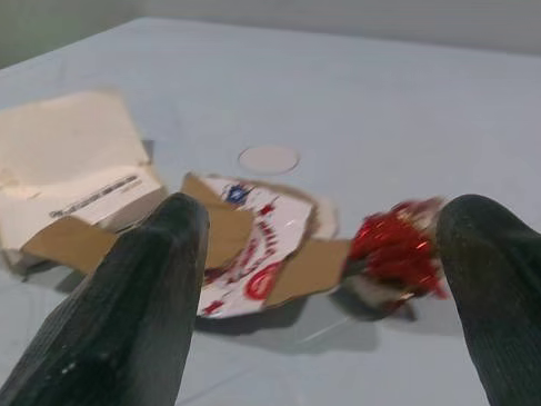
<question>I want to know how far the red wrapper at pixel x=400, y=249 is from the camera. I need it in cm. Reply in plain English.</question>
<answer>From the viewpoint of this photo, the red wrapper at pixel x=400, y=249 is 22.5 cm away.</answer>
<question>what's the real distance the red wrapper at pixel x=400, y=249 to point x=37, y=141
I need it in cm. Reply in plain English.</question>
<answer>Taking depth into account, the red wrapper at pixel x=400, y=249 and point x=37, y=141 are 27.8 cm apart.</answer>
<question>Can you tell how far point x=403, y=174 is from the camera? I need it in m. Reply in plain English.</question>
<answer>Point x=403, y=174 has a depth from the camera of 0.351 m.</answer>
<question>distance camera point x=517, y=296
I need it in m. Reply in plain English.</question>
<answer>From the viewpoint of this photo, point x=517, y=296 is 0.069 m away.</answer>
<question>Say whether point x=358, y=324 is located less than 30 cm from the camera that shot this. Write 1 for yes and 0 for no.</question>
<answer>1</answer>
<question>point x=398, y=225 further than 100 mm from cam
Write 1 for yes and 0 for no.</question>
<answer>1</answer>
